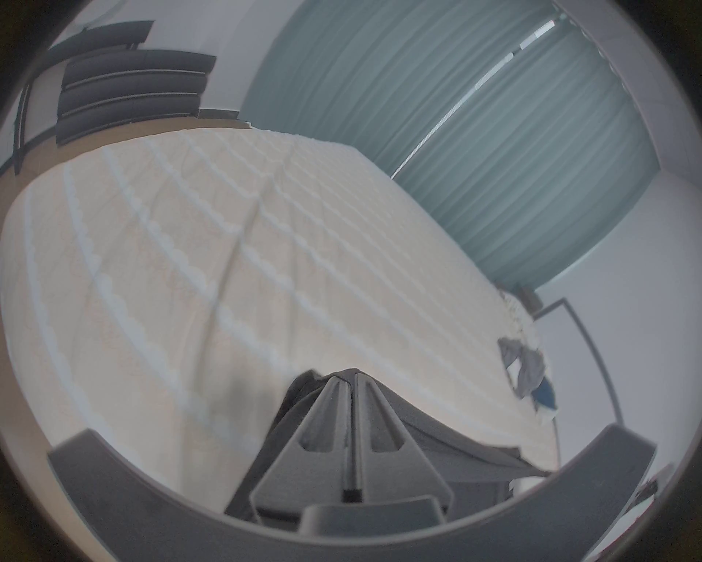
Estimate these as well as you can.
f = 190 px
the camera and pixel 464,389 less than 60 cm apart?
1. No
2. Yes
2.
